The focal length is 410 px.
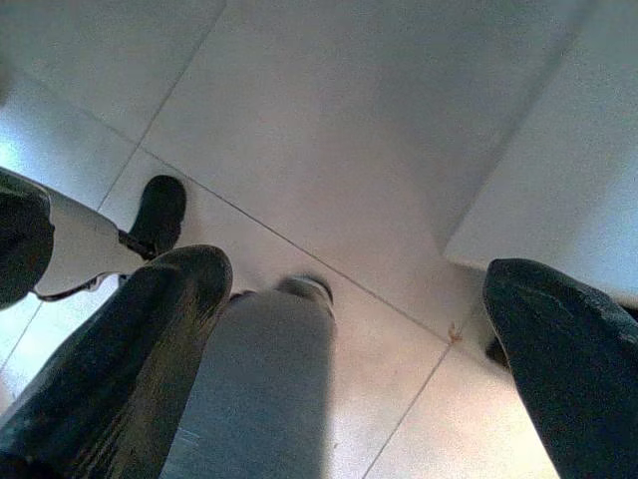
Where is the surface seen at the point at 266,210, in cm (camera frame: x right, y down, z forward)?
(-7.9, -3.7, 60.8)

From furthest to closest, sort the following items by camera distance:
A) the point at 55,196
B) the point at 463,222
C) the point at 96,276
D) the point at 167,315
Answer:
1. the point at 463,222
2. the point at 96,276
3. the point at 55,196
4. the point at 167,315

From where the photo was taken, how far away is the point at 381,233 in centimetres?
59.5

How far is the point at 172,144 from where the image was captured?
60.4 cm

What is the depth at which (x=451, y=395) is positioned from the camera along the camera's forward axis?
59.4cm

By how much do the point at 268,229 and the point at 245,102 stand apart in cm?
18.9

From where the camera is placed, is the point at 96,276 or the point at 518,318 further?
the point at 96,276

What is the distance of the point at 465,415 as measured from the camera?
593 mm

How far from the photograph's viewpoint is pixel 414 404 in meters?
0.596

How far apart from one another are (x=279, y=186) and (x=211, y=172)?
4.16 inches

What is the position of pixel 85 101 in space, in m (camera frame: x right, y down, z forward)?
(-0.357, -0.204, 0.614)

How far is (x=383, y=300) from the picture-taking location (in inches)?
23.57

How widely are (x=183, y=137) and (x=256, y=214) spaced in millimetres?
157

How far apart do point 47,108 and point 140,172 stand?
17.2 cm

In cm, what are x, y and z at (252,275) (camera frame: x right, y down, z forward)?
(-10.1, 6.2, 61.1)

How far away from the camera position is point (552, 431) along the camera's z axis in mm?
76

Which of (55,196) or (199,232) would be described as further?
(199,232)

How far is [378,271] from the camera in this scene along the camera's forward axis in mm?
598

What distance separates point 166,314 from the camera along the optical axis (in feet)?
0.220

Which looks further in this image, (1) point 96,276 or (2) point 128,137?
(2) point 128,137

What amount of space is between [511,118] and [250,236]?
42.1 centimetres

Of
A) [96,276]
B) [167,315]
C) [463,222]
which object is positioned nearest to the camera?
[167,315]

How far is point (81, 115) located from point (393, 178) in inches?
18.96
